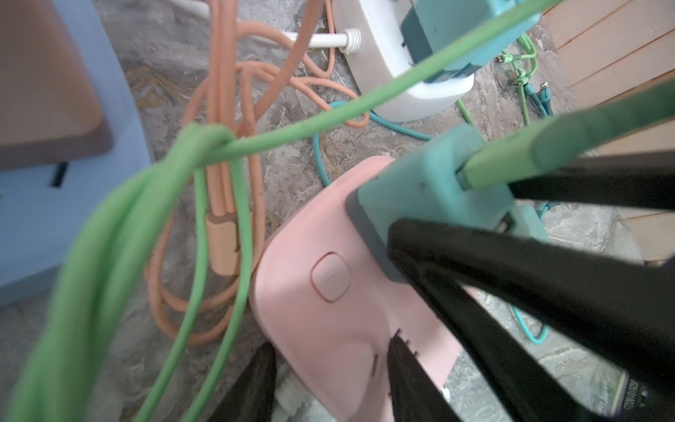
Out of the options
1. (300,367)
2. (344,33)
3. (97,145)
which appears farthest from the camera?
(344,33)

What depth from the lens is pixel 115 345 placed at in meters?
0.084

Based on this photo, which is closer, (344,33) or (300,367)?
(300,367)

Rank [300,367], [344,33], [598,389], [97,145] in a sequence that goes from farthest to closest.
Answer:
[598,389] > [344,33] > [300,367] > [97,145]

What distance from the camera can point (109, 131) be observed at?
0.065 metres

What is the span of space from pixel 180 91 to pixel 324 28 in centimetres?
10.4

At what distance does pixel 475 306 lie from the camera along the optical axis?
66 millimetres

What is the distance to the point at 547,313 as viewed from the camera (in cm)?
4.2

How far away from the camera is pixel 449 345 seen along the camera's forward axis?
104 millimetres

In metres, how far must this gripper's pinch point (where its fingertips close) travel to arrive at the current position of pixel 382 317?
0.025

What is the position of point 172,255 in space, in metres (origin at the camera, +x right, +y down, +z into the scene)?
(-0.065, 0.015, 0.096)

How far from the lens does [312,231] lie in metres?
0.089

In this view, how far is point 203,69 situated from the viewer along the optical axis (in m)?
0.117

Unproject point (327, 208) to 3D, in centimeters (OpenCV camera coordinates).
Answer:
(-0.2, -0.3, 9.3)

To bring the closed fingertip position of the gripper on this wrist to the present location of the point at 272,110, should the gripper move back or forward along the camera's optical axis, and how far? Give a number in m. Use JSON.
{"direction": "forward", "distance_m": 0.036}

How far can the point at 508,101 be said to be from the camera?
27.1cm

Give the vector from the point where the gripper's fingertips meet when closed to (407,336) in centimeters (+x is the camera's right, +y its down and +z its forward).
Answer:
(3.2, -0.4, 0.4)

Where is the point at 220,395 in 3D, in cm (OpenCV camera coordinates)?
(-4.4, 6.7, 9.4)

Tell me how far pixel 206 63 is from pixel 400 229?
0.122 meters

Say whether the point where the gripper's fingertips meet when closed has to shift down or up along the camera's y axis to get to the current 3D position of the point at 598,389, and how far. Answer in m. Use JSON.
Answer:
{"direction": "down", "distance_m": 0.108}

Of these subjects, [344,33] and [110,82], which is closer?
[110,82]

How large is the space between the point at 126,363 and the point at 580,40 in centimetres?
71.1

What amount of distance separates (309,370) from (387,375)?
3.2 centimetres

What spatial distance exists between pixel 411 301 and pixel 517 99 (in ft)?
1.022

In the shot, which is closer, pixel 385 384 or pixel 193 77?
pixel 385 384

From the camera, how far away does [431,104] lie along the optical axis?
15.8 cm

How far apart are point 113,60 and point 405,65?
0.457ft
